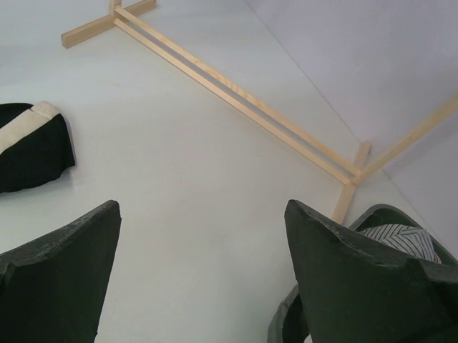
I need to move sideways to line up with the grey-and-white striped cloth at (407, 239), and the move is 0.28 meters right.
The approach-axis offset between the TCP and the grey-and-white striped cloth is 0.11 meters.
